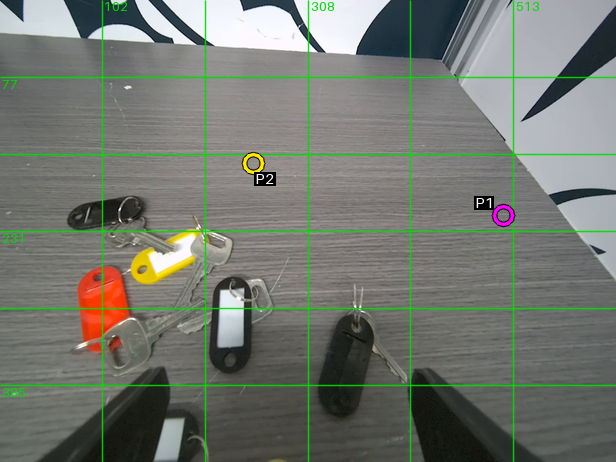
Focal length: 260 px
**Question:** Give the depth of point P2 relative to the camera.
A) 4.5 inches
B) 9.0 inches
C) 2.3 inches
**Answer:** B) 9.0 inches

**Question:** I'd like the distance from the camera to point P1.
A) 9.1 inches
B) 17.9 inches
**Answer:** A) 9.1 inches

